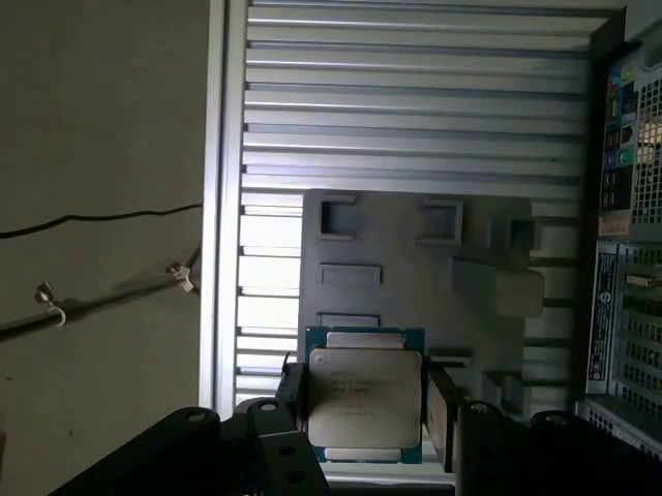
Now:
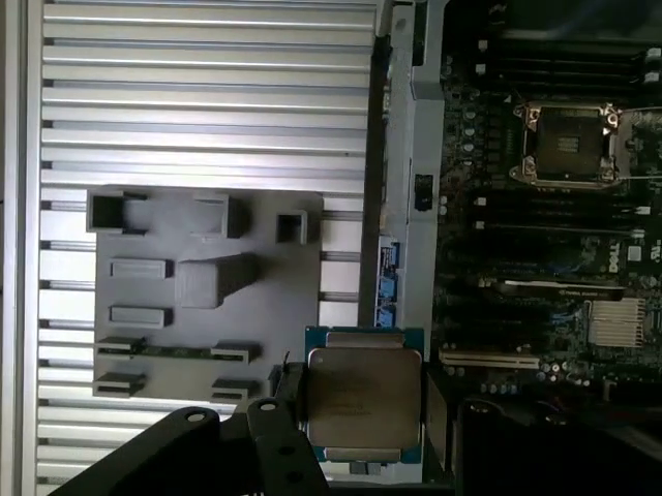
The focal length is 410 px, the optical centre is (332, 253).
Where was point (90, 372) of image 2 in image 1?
hidden
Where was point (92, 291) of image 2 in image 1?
[295, 298]
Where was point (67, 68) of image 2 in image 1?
[272, 71]
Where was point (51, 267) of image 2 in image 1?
[248, 273]
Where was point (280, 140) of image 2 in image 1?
[490, 145]
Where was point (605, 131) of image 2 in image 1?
out of view
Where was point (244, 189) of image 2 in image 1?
[454, 194]
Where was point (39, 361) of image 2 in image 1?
[236, 368]
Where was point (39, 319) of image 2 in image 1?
[237, 327]
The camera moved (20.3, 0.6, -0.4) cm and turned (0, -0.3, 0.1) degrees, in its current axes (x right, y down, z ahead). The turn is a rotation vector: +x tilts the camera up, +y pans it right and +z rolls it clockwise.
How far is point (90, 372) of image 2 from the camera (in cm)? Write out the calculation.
Match in image 1: hidden, so can't triangulate
Estimated depth ≈ 40.7 cm
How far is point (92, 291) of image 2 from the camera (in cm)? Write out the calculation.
Match in image 1: (295, 298)
Lens distortion: small
Corrected for the turn = (295, 298) rotated by (0, 0.3, -0.1) degrees = (297, 298)
Disparity in x = 297 - 92 = 205 px
Pixels from centre = 297 - 332 = -35 px
Depth = (focal length · move right - pixels from centre · move ahead) / disparity = (410 · 20.3 - (-35) · (-0.4)) / 205 = (8323 - 14) / 205 = 8309 / 205 = 40.5 cm
